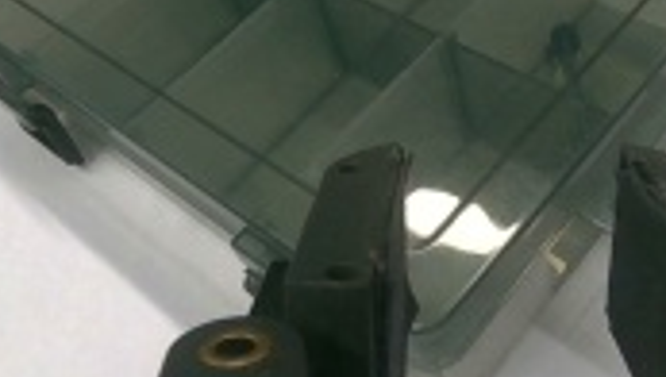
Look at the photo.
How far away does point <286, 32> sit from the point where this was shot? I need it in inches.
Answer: 9.1 inches
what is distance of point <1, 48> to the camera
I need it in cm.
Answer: 23.6 centimetres
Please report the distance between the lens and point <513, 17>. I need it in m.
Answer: 0.215 metres
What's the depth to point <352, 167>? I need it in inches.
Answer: 4.0 inches
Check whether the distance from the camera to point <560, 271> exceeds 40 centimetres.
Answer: No
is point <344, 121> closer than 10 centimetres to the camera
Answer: No
